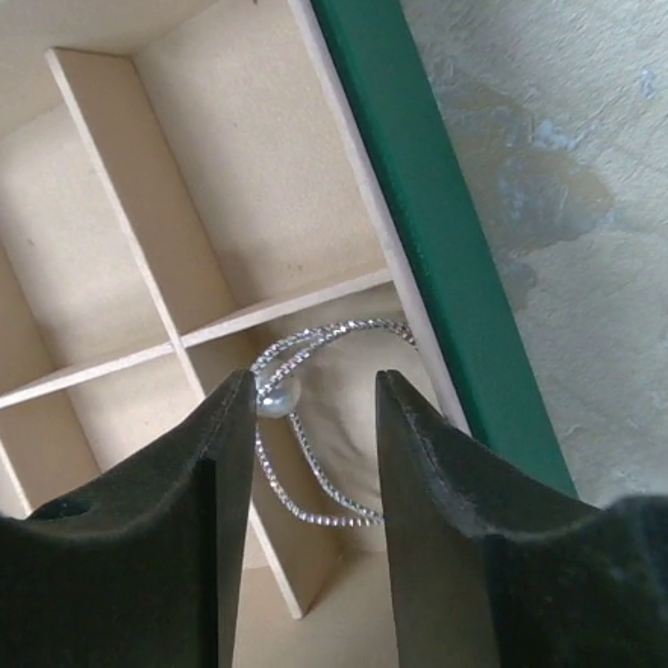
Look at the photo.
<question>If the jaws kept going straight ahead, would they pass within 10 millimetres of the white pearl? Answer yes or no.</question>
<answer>no</answer>
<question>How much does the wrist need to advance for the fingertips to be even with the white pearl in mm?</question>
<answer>about 9 millimetres</answer>
